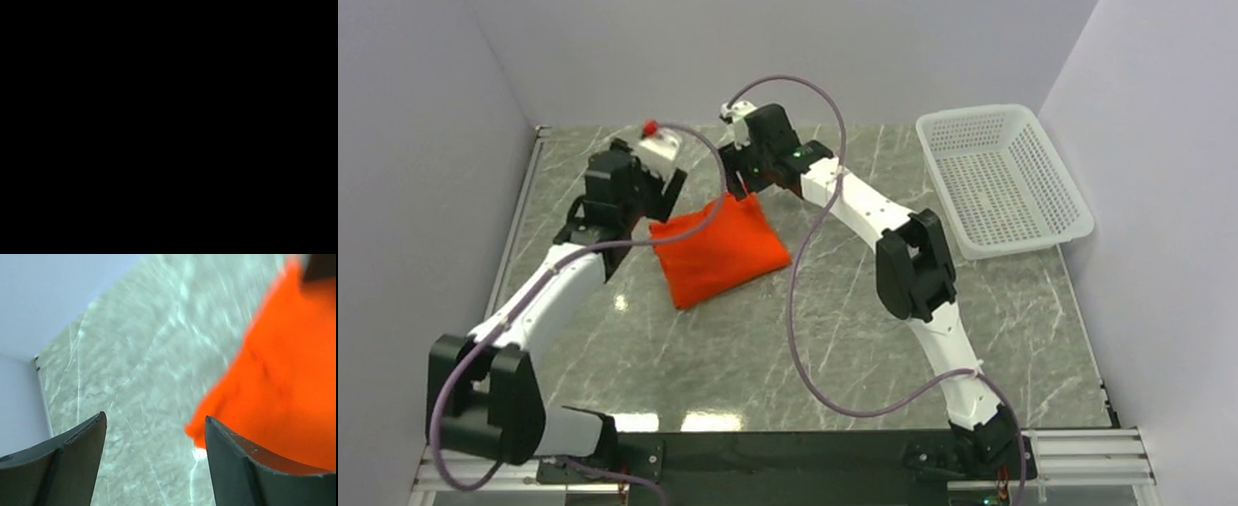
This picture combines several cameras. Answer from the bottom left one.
[request] how far left or right do the fingers have to go to be in line with the shirt @ x=291, y=369
Report lengths in mm.
[reply] right: 139 millimeters
[request] please estimate depth for the shirt @ x=291, y=369
Report lengths in mm.
[reply] 235 millimeters
